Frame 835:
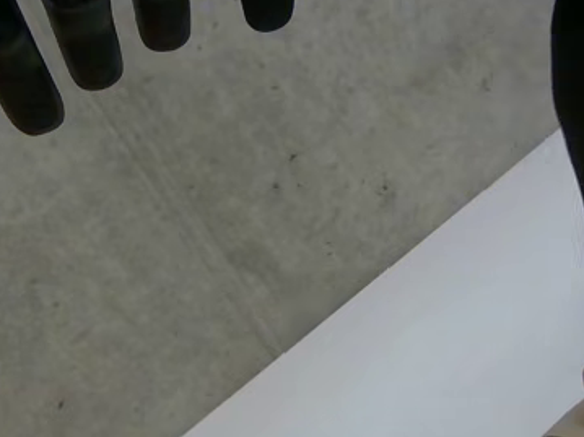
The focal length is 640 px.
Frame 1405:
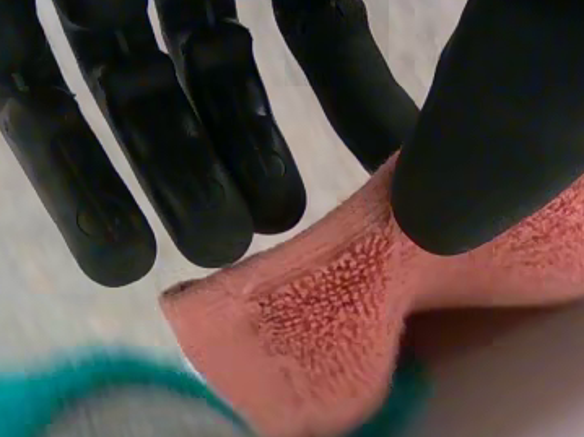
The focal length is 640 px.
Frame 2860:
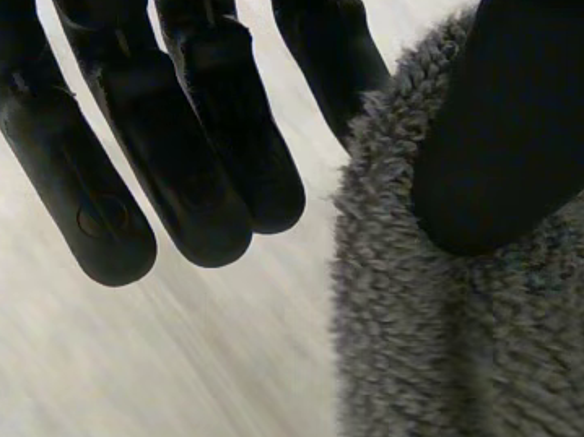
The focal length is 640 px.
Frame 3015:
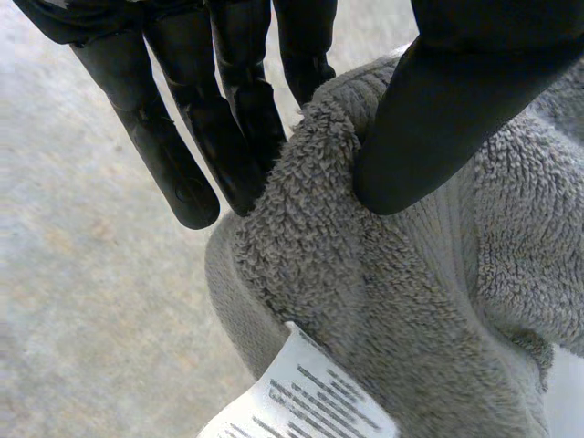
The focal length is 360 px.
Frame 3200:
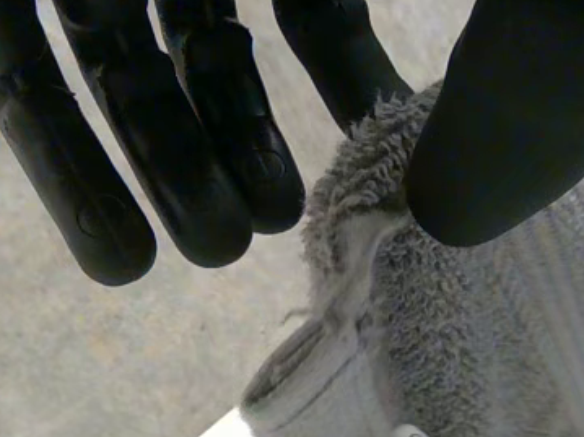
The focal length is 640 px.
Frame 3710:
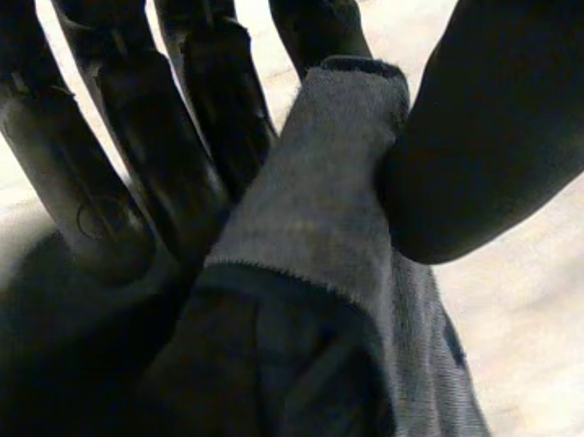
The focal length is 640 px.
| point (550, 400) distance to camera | 70.9 cm |
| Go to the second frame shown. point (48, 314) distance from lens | 56.7 cm |
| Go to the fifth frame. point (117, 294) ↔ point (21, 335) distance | 10.9 cm |
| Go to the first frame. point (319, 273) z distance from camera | 71.3 cm |
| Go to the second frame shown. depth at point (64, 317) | 57.1 cm |
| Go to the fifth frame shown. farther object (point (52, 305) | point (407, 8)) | point (407, 8) |
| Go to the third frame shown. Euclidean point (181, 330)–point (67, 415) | 11.8 cm |
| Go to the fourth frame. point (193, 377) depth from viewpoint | 62.9 cm |
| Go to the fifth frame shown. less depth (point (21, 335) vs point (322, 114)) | point (21, 335) |
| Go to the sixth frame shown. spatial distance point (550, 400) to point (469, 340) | 12.3 cm |
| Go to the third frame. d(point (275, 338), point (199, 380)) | 7.9 cm |
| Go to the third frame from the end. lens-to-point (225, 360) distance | 65.0 cm |
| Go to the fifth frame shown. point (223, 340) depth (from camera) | 74.4 cm |
